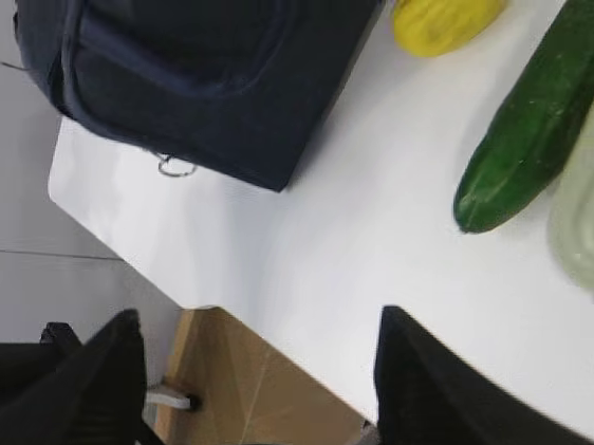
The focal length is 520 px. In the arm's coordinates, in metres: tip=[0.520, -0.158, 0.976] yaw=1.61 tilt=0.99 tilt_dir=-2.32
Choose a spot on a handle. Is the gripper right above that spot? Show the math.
Handle: at (100, 34)
Spot straight below the gripper: (550, 340)
Offset right in the image: about -0.121 m
Offset up in the image: about 0.145 m
Image right, in the arm's axes = (cos(yaw), sin(yaw)) = (cos(1.61), sin(1.61)) = (-0.039, 0.999)
Image up, in the arm's axes = (-sin(yaw), cos(yaw)) = (-0.999, -0.039)
Move = offset right * image right + offset up * image up = -0.121 * (-0.039, 0.999) + 0.145 * (-0.999, -0.039) = (-0.140, -0.127) m
New position = tip + move = (0.520, -0.158) + (-0.140, -0.127) = (0.380, -0.285) m
Length of the move = sqrt((-0.140)^2 + (-0.127)^2) = 0.189 m
Lined up (within 0.02 m)? 0.189 >= 0.02, so no
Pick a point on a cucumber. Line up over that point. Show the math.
Cucumber: at (527, 143)
Spot straight below the gripper: (550, 340)
Offset right in the image: about 0.013 m (measured parallel to the ground, though from here the point appears left of the landing spot)
Offset up in the image: about 0.091 m
Image right, in the arm's axes = (cos(yaw), sin(yaw)) = (cos(1.61), sin(1.61)) = (-0.039, 0.999)
Image up, in the arm's axes = (-sin(yaw), cos(yaw)) = (-0.999, -0.039)
Move = offset right * image right + offset up * image up = 0.013 * (-0.039, 0.999) + 0.091 * (-0.999, -0.039) = (-0.091, 0.009) m
New position = tip + move = (0.520, -0.158) + (-0.091, 0.009) = (0.429, -0.149) m
Length of the move = sqrt((-0.091)^2 + 0.009^2) = 0.091 m
Lined up to begin with (within 0.02 m)? 0.091 >= 0.02, so no
